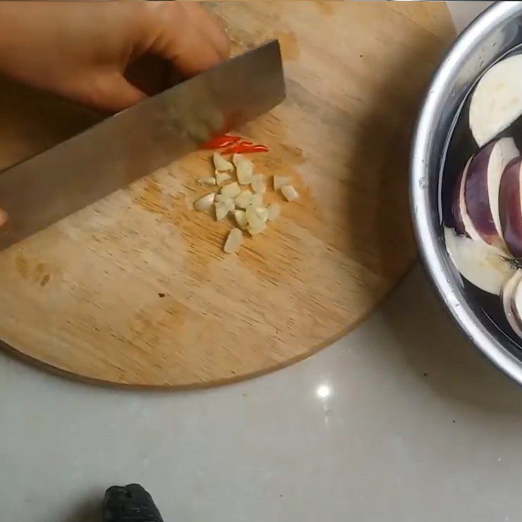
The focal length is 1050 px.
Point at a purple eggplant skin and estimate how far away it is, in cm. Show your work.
Pixel: (479, 196)
Edge pixels: (477, 153), (487, 243)
Span in the image = √((487 − 477)² + (243 − 153)²) = 91 px
True span ≈ 5.0 cm
Depth = focal length × true span / span in the image = 1050 × 5.0 / 91 = 57.7 cm
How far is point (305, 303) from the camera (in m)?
0.593
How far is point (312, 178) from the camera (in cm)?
60.4
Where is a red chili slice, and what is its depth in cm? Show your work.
Pixel: (245, 148)
Edge pixels: (221, 153), (267, 147)
Span in the image = √((267 − 221)² + (153 − 147)²) = 46 px
True span ≈ 2.7 cm
Depth = focal length × true span / span in the image = 1050 × 2.7 / 46 = 61.6 cm
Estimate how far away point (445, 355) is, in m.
0.620
